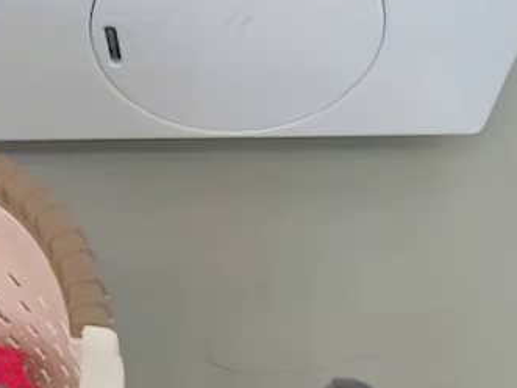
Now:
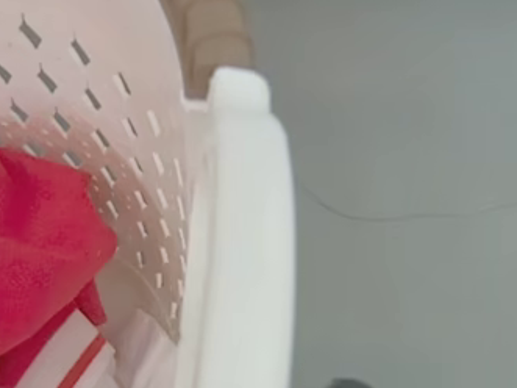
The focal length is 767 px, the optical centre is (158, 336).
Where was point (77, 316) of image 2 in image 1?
out of view
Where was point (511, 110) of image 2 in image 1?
[350, 287]
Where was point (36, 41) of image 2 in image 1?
out of view
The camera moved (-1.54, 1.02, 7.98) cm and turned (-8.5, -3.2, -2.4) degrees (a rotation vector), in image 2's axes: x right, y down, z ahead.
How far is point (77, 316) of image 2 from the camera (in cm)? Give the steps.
Same point in image 1: out of view, so can't triangulate
Depth by eye ≈ 18.6 cm
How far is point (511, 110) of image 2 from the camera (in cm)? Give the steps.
Same point in image 1: (350, 287)
Lens distortion: small
Corrected for the turn = (350, 287) rotated by (8.5, 3.2, 2.4) degrees = (405, 178)
Shift in x = 405 − 511 = -106 px
Pixels from centre = 405 − 158 = 247 px
Depth = (focal length × move right − pixels from centre × move ahead) / shift = (767 × (-1.54) − 247 × 7.98) / (-106) = (-1181.18 − 1971.06) / (-106) = -3152.24 / (-106) = 29.7 cm
